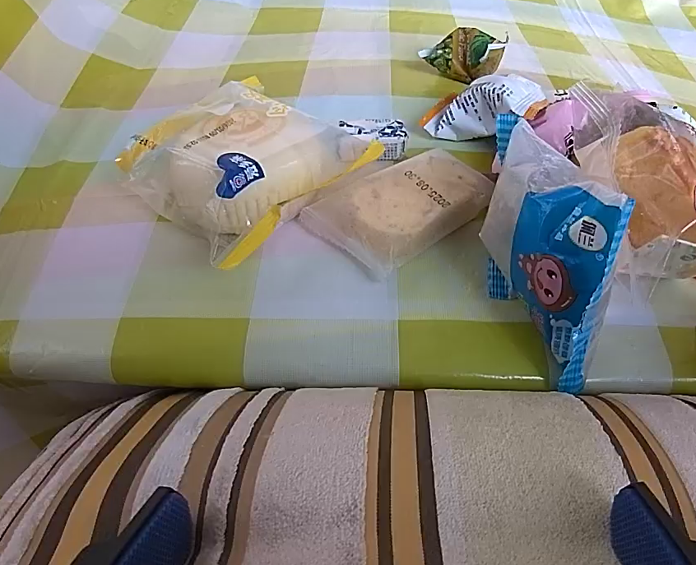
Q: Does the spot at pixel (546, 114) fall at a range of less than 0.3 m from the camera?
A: Yes
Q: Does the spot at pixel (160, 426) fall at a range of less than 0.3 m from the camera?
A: Yes
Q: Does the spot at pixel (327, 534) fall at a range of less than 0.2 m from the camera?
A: Yes
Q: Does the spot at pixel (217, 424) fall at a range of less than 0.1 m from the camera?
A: No
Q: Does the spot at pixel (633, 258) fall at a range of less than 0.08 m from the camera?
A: No
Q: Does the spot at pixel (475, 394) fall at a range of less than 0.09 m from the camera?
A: No
